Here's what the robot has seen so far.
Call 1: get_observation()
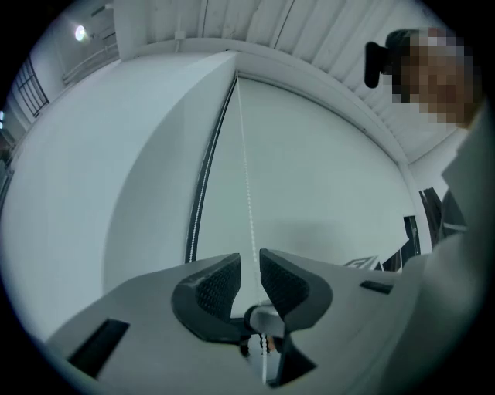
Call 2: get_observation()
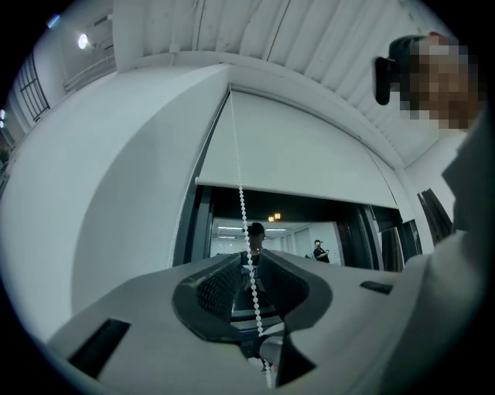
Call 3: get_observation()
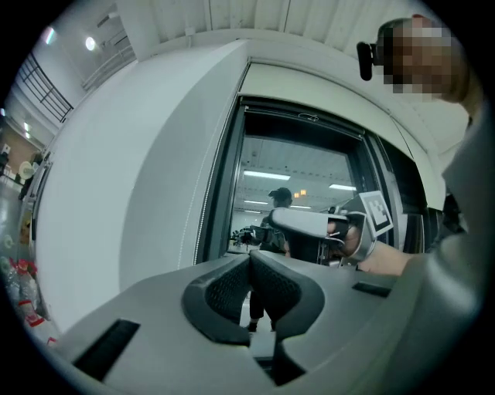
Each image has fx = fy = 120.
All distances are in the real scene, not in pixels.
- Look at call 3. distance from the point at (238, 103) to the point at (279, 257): 0.71 meters
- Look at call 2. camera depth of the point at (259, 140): 0.46 meters
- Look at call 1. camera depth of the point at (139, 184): 0.09 meters
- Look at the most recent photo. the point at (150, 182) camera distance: 0.14 meters
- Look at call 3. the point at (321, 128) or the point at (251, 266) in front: the point at (251, 266)
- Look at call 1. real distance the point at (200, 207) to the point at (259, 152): 0.26 meters
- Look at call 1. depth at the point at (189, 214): 0.26 meters
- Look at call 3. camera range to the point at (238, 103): 0.53 meters
